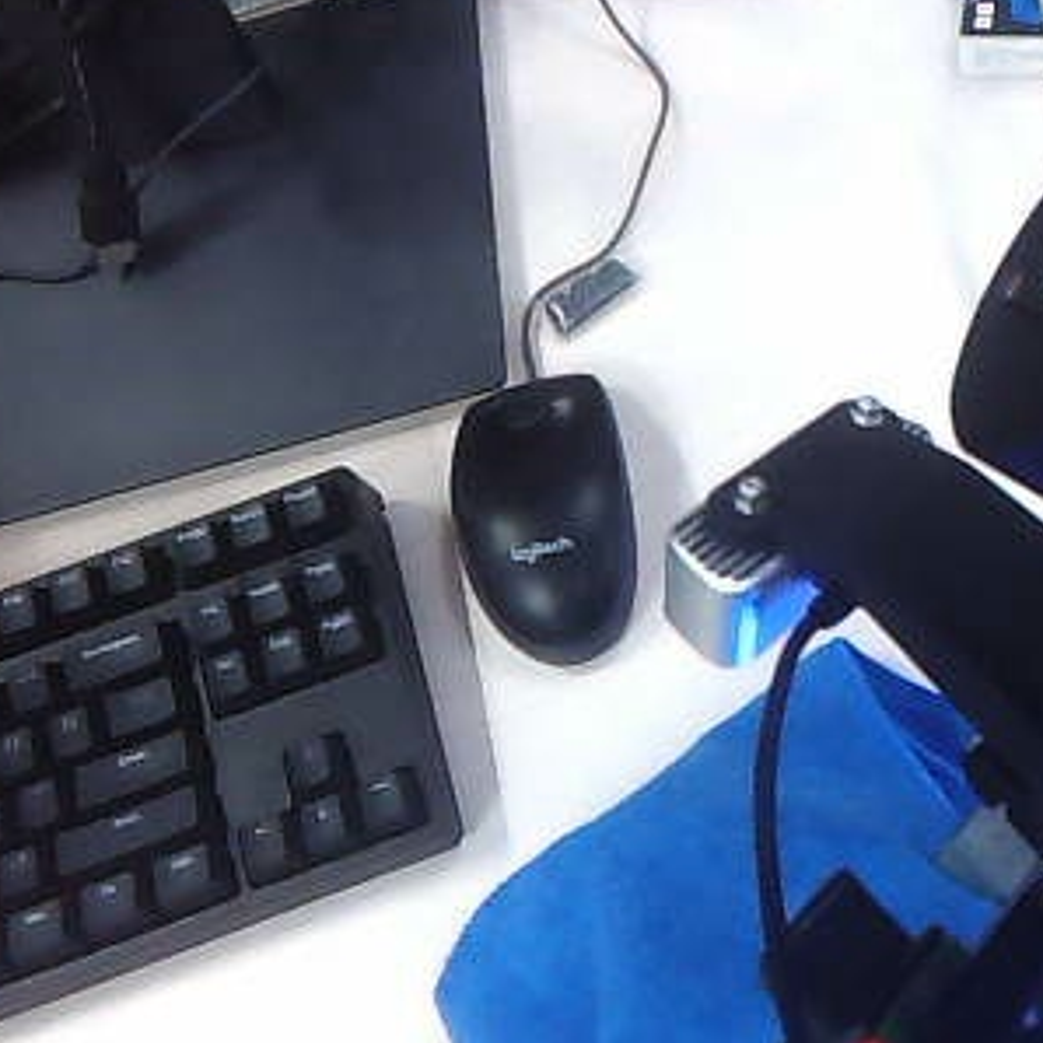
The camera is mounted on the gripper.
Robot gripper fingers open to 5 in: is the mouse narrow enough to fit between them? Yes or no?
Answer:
yes
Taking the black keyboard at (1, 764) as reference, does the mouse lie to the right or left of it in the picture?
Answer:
right
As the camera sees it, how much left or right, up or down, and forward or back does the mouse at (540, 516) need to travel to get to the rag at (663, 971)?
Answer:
1.8 in to the right, 5.2 in down, 2.6 in back
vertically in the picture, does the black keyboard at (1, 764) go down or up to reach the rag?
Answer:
down
